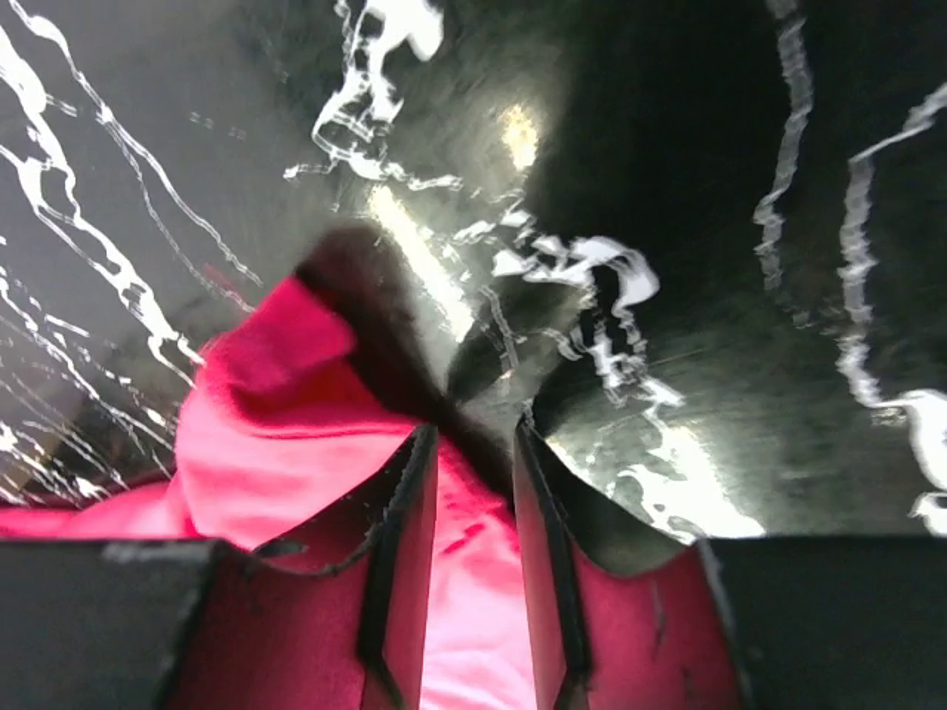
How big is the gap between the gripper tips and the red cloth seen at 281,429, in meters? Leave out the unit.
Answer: 0.047
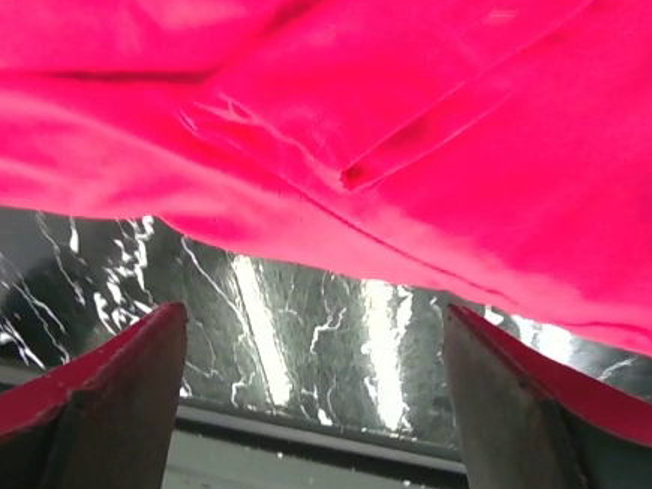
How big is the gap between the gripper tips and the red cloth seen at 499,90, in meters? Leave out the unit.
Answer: 0.090
